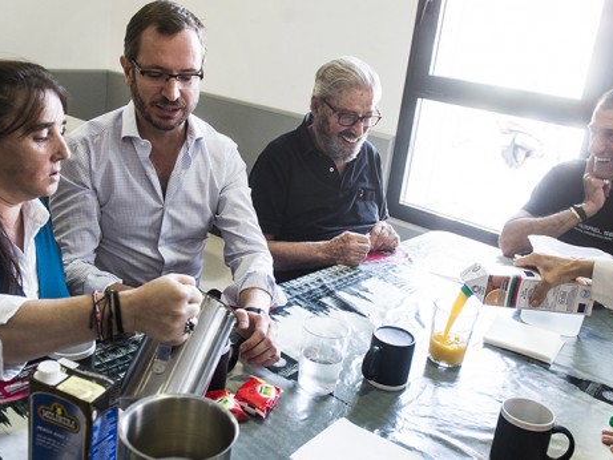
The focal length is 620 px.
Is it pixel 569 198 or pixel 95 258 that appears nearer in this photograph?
pixel 95 258

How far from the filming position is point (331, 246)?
196 centimetres

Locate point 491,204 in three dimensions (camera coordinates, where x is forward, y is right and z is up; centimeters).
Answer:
(312, 91, 13)

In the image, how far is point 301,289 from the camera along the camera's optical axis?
166 cm

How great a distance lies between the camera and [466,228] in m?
3.07

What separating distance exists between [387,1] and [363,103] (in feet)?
3.55

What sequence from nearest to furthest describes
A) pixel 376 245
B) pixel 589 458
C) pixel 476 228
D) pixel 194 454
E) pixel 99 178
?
pixel 194 454 → pixel 589 458 → pixel 99 178 → pixel 376 245 → pixel 476 228

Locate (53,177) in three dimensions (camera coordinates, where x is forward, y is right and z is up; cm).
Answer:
(121, -51, 11)

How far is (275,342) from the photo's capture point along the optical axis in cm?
126

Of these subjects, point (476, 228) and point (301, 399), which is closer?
point (301, 399)

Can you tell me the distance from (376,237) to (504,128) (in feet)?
4.13

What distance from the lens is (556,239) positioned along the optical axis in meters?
2.03

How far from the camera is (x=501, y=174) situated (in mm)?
3077

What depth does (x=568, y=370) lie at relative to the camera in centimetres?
142

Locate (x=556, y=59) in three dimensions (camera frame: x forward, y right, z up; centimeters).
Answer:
(276, 109, 75)

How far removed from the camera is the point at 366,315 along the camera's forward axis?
155cm

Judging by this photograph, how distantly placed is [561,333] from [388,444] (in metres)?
0.76

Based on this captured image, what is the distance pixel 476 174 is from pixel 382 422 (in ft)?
7.43

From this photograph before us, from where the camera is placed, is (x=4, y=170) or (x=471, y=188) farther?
(x=471, y=188)

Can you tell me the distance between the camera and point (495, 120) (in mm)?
2982

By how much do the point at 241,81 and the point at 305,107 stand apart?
19.8 inches

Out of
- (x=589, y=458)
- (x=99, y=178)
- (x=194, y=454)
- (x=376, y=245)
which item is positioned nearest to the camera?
(x=194, y=454)

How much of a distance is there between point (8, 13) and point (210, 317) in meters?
3.44
